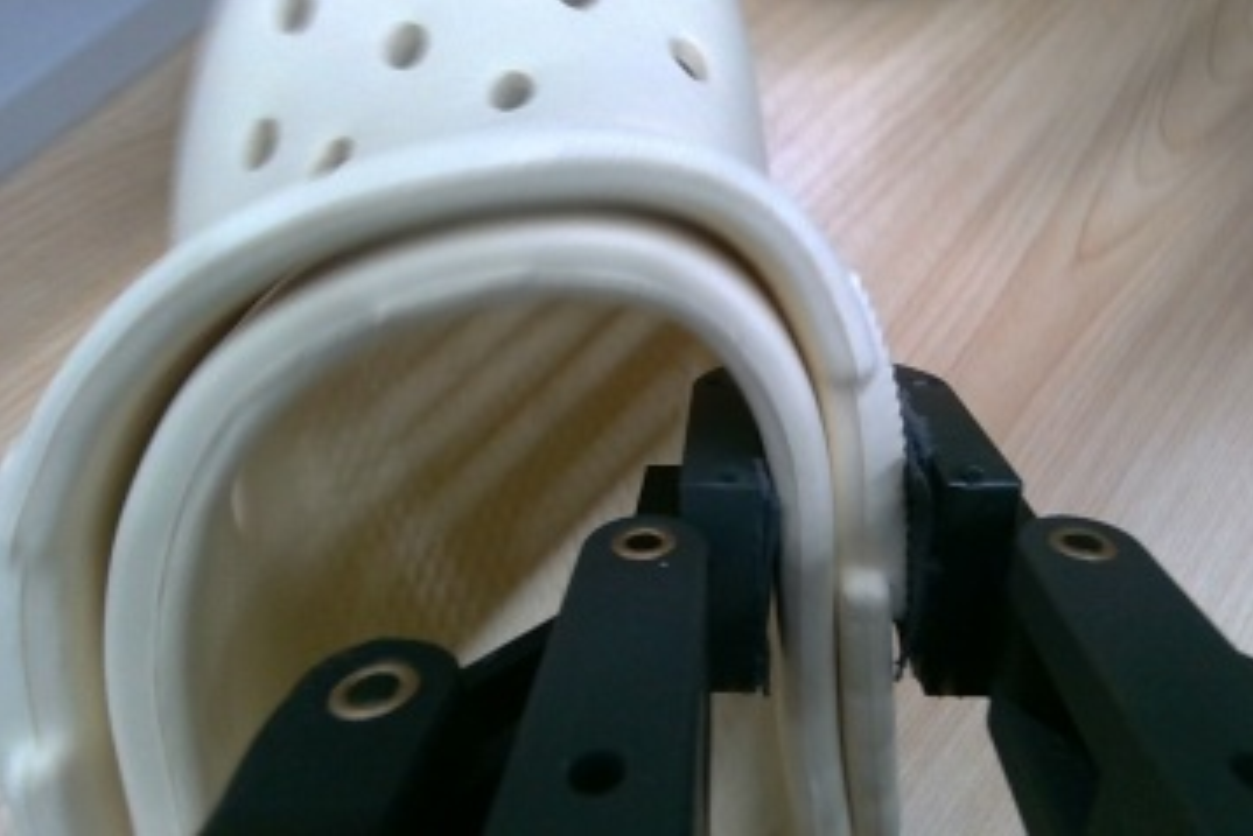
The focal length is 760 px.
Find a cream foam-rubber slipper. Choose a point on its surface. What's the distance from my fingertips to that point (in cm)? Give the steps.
Where the fingertips would meet: at (806, 430), depth ≈ 11.2 cm
Cream foam-rubber slipper: at (358, 407), depth ≈ 15.6 cm
Ahead = object depth − fingertip depth = 15.6 − 11.2 = 4.4 cm
Right of the fingertips ≈ -8.8 cm
Down from the fingertips ≈ -0.4 cm
Distance = √(ahead² + right² + down²) = √(4.4² + (-8.8)² + (-0.4)²) = 9.8 cm
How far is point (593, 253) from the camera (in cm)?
7.9
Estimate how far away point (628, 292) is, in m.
0.081
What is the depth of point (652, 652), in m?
0.061
